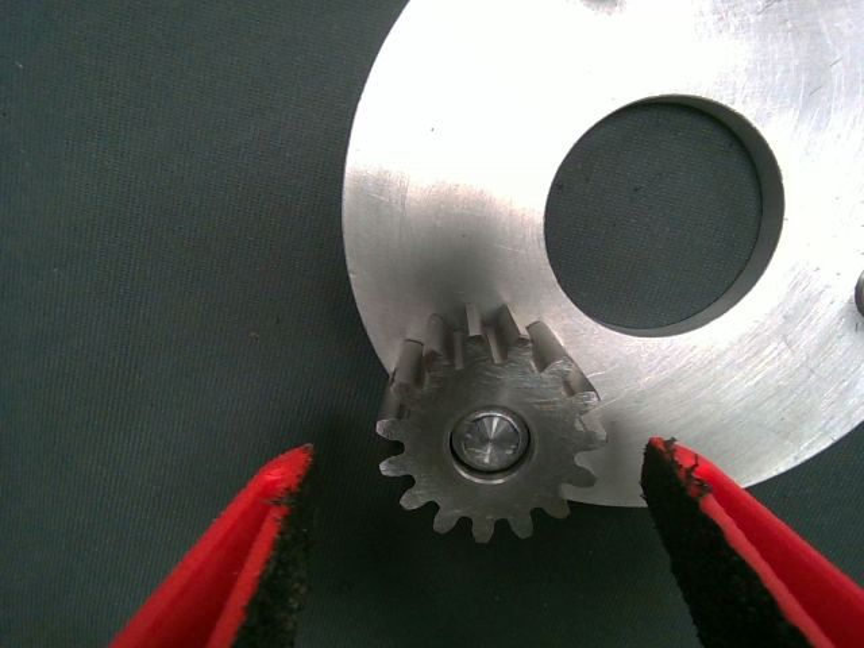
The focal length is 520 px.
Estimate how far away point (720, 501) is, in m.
0.077
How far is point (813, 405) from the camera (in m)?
0.120
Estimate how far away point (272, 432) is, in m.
0.132
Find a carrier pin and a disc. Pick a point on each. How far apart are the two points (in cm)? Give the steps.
Carrier pin: at (489, 440), depth: about 9.7 cm
Disc: at (446, 203), depth: about 11.2 cm
Offset across the image: about 4.9 cm
Depth offset = 11.2 - 9.7 = 1.5 cm
Straight-line distance = sqrt(offset across the image^2 + depth offset^2) = sqrt(4.9^2 + 1.5^2) = 5.1 cm
